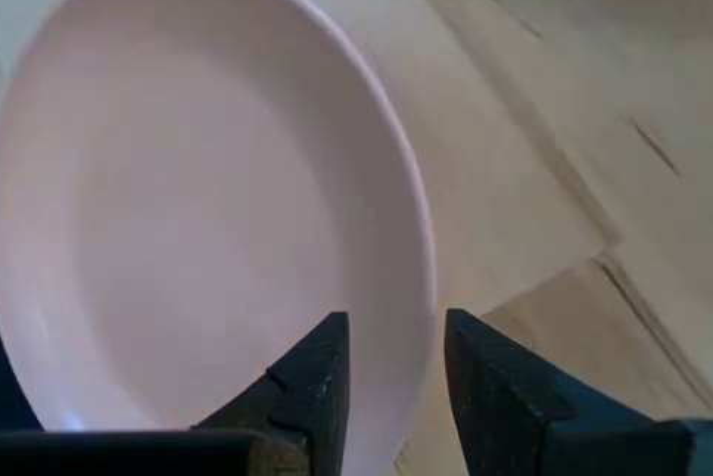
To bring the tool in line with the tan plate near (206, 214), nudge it left.
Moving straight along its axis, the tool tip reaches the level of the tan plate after 0.077 m.
